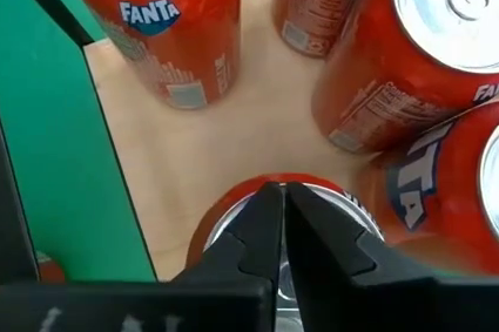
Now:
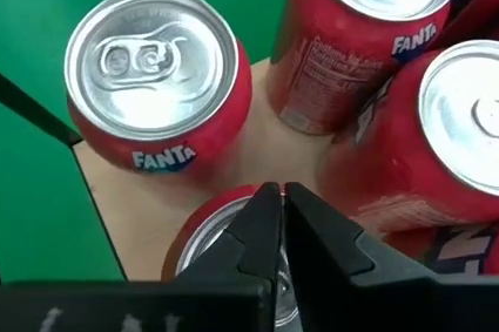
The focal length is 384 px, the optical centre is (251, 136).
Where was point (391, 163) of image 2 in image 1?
[366, 46]
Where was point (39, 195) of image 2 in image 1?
[51, 98]
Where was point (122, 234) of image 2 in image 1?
[122, 131]
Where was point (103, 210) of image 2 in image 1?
[106, 108]
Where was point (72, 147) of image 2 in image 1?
[83, 47]
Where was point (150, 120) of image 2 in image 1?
out of view
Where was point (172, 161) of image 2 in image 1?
[156, 17]
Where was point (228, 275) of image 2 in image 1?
on the gripper
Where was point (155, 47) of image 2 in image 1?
out of view
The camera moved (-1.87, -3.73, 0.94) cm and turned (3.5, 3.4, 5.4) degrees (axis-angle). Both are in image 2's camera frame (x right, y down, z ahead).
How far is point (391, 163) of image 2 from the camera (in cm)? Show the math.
Match in image 1: (366, 46)
Lens distortion: small
Corrected for the turn = (366, 46) rotated by (-3.5, -3.4, -5.4) degrees = (333, 63)
Parallax in y = 63 - 163 = -100 px
Pixels from centre = 63 - 136 = -73 px
Depth = (focal length × move down - pixels from centre × move ahead) / parallax = (384 × (-3.73) - (-73) × 0.94) / (-100) = (-1432.32 - (-68.62)) / (-100) = -1363.7 / (-100) = 13.6 cm
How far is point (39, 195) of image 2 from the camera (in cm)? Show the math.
Match in image 1: (51, 98)
Lens distortion: small
Corrected for the turn = (51, 98) rotated by (-3.5, -3.4, -5.4) degrees = (20, 141)
Parallax in y = 141 - 195 = -54 px
Pixels from centre = 141 - 136 = 5 px
Depth = (focal length × move down - pixels from centre × move ahead) / parallax = (384 × (-3.73) - 5 × 0.94) / (-54) = (-1432.32 - 4.7) / (-54) = -1437.02 / (-54) = 26.6 cm
